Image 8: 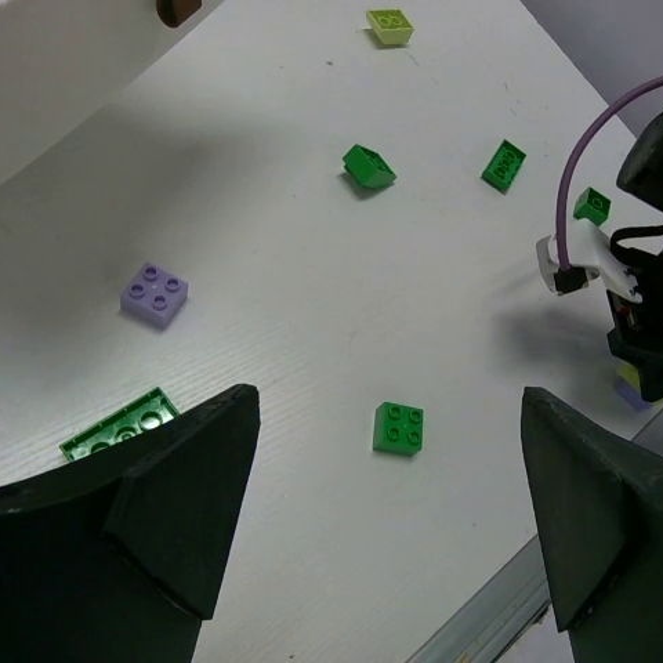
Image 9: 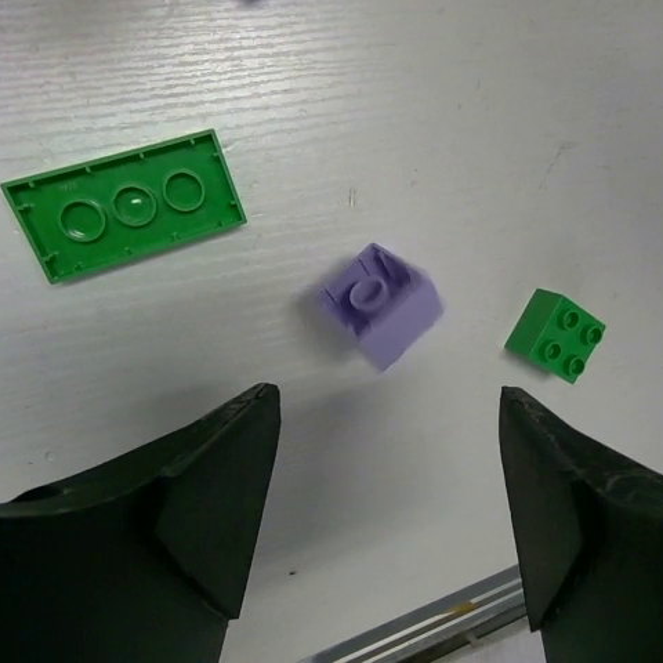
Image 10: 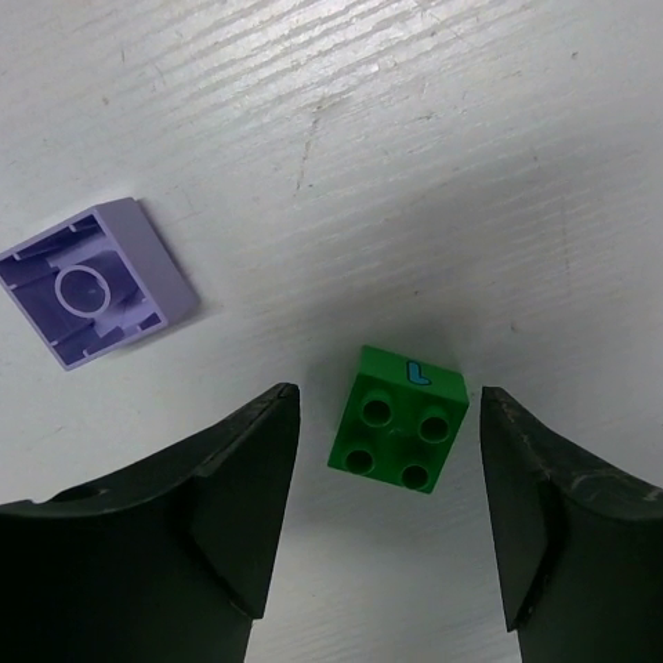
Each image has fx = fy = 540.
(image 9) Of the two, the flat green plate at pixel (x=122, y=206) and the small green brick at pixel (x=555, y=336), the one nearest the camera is the flat green plate.
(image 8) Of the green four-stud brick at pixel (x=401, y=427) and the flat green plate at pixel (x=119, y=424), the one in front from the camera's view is the flat green plate.
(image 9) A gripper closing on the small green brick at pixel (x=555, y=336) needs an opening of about 3.7 cm.
